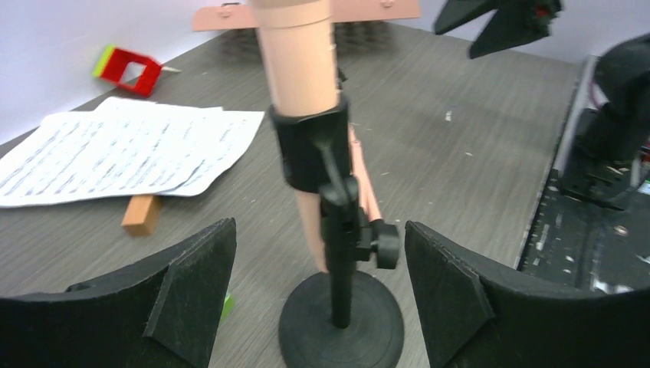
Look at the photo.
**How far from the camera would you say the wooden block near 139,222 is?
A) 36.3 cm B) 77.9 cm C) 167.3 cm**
A)

